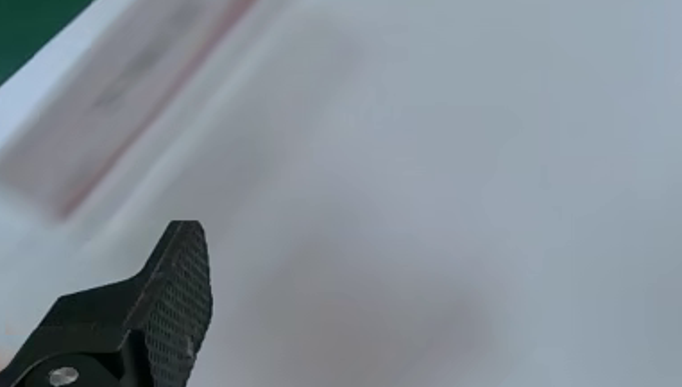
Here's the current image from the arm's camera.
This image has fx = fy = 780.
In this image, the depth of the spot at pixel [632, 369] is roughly 0.441 metres.
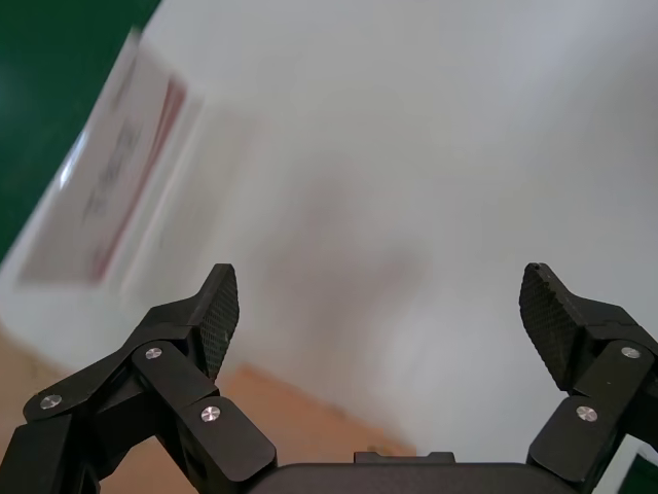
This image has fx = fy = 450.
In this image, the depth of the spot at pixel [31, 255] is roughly 0.337 metres.
